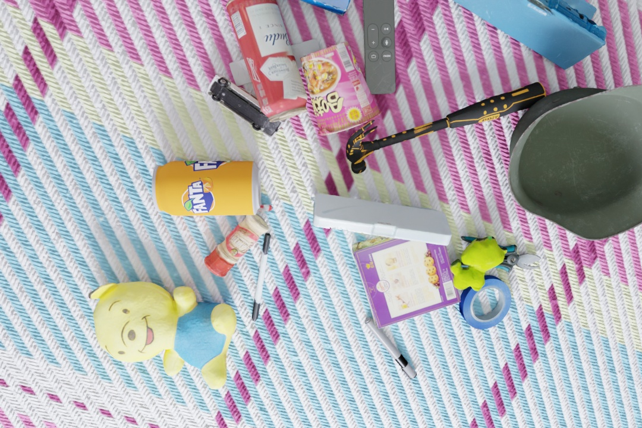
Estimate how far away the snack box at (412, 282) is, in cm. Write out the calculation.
Opposite edges: (364, 286), (449, 260)
True size ≈ 14.6 cm
Size in the image = √((449 - 364)² + (286 - 260)²) = 89 px
Focal length ≈ 550 px
Depth = focal length × true size / size in the image = 550 × 14.6 / 89 = 90.2 cm
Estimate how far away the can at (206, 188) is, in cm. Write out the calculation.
Opposite edges: (152, 190), (260, 190)
True size ≈ 15.6 cm
Size in the image = 260 - 152 = 108 px
Depth = focal length × true size / size in the image = 550 × 15.6 / 108 = 79.4 cm
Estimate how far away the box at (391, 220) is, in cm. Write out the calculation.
Opposite edges: (313, 210), (450, 229)
True size ≈ 20.4 cm
Size in the image = √((450 - 313)² + (229 - 210)²) = 138 px
Depth = focal length × true size / size in the image = 550 × 20.4 / 138 = 81.3 cm
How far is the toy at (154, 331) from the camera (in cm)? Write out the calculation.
Opposite edges: (89, 296), (231, 340)
True size ≈ 22.9 cm
Size in the image = √((231 - 89)² + (340 - 296)²) = 149 px
Depth = focal length × true size / size in the image = 550 × 22.9 / 149 = 84.5 cm
